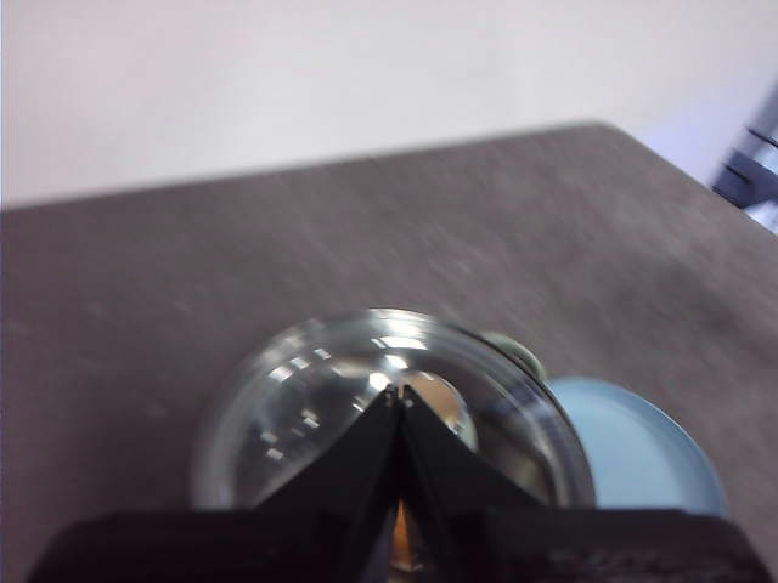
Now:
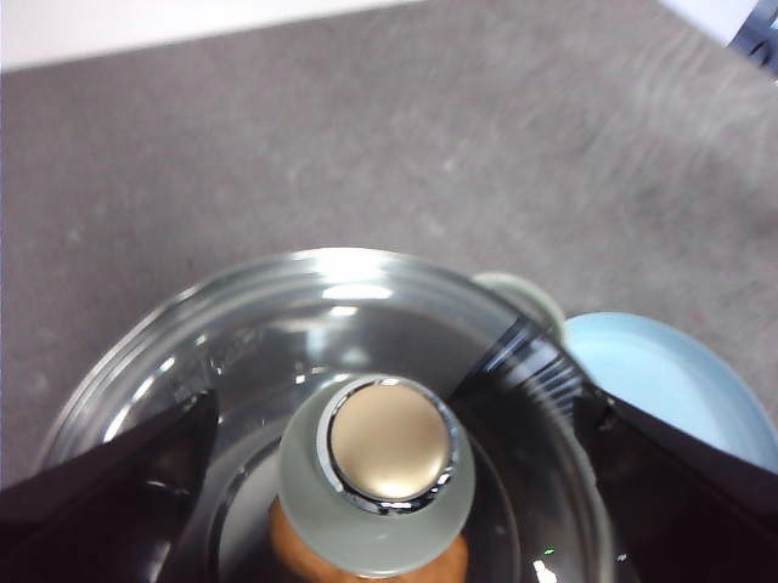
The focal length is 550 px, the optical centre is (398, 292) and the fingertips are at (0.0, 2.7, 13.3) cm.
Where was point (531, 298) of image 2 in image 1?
[521, 353]
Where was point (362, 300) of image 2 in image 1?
[403, 348]
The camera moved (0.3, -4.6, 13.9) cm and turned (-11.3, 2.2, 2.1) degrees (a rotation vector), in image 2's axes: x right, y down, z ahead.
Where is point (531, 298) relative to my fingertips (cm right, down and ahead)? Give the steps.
Match in image 1: (521, 353)
Lens distortion: small
Corrected for the turn = (521, 353) rotated by (11.3, -2.2, -2.1) degrees = (499, 240)
Parallax in y = 240 - 298 = -58 px
Pixels from centre = 240 - 292 = -52 px
Depth = (focal length * move down - pixels from centre * move ahead) / parallax = (550 * (-4.6) - (-52) * 13.9) / (-58) = (-2530 - (-722.8)) / (-58) = -1807.2 / (-58) = 31.2 cm
Right of the camera = (x - centre x) * depth / focal length = (531 - 398) * 31.2 / 550 = 7.5 cm
Down from the camera = (y - centre y) * depth / focal length = (298 - 292) * 31.2 / 550 = 0.3 cm
Offset = (right, down, depth) - fingertips = (7.5, 0.3, 31.2) - (0.0, 2.7, 13.3) = (7.5, -2.4, 17.9) cm
Between the fingers? no
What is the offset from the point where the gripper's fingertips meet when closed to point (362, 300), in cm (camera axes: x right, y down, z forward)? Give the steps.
Match in image 1: (403, 348)
Lens distortion: small
Corrected for the turn = (403, 348) rotated by (11.3, -2.2, -2.1) degrees = (382, 239)
Parallax in y = 239 - 300 = -61 px
Pixels from centre = 239 - 292 = -53 px
Depth = (focal length * move down - pixels from centre * move ahead) / parallax = (550 * (-4.6) - (-53) * 13.9) / (-61) = (-2530 - (-736.7)) / (-61) = -1793.3 / (-61) = 29.4 cm
Right of the camera = (x - centre x) * depth / focal length = (362 - 398) * 29.4 / 550 = -1.9 cm
Down from the camera = (y - centre y) * depth / focal length = (300 - 292) * 29.4 / 550 = 0.4 cm
Offset = (right, down, depth) - fingertips = (-1.9, 0.4, 29.4) - (0.0, 2.7, 13.3) = (-1.9, -2.3, 16.1) cm
Between the fingers? no
